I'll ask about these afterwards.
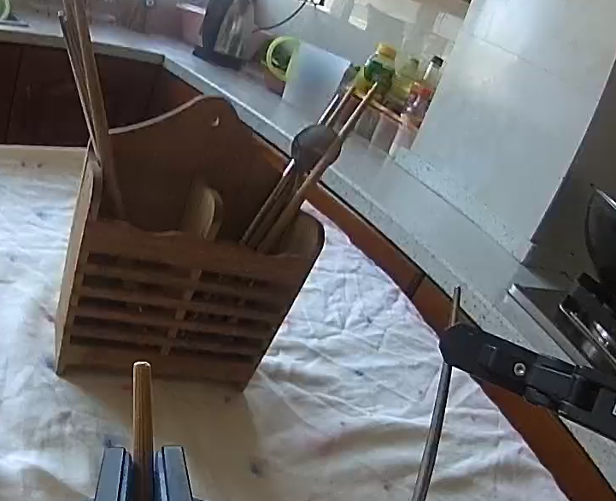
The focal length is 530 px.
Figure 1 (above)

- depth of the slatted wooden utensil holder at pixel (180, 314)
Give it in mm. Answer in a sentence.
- The depth is 319 mm.
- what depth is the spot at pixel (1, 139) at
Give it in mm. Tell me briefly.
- 1120 mm from the camera.
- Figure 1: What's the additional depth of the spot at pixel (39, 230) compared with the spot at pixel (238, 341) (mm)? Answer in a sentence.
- It's 80 mm farther away.
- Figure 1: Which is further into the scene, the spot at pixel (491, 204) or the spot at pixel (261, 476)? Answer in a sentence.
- The spot at pixel (491, 204) lies farther out.
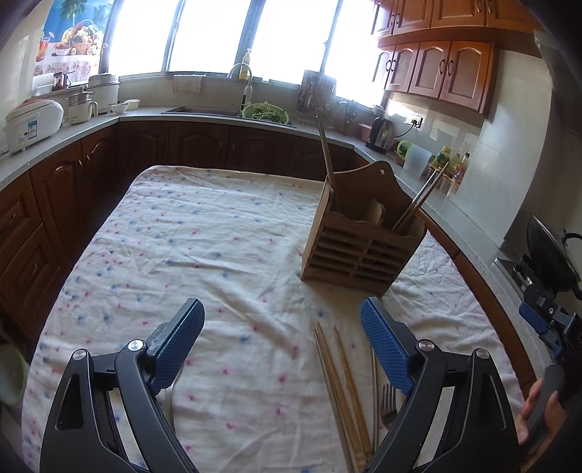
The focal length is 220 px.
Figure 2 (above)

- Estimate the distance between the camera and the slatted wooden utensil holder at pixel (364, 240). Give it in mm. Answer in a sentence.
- It's 274 mm away.
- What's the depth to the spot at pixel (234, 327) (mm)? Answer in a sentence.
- That's 237 mm.
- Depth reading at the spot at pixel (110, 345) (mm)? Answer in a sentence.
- I'd say 169 mm.
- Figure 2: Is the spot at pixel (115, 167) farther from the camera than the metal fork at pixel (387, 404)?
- yes
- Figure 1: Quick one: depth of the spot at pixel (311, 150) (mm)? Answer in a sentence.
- The camera is 353 mm from the spot at pixel (311, 150).
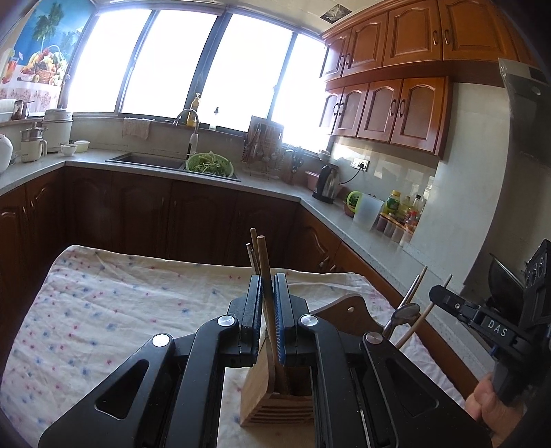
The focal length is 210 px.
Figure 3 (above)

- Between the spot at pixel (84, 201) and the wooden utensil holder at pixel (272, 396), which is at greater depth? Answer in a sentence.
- It's the spot at pixel (84, 201).
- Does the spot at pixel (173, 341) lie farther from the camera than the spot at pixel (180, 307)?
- no
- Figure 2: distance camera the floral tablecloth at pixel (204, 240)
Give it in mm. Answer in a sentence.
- Its depth is about 341 mm.
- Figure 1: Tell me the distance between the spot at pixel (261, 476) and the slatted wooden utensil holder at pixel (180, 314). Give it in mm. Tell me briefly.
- About 117 mm.
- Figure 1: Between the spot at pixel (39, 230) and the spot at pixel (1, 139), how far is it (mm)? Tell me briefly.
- About 886 mm, straight-line.
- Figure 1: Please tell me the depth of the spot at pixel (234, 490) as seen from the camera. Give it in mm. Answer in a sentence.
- That's 295 mm.
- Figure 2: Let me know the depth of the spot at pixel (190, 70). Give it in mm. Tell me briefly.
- Maybe 1376 mm.
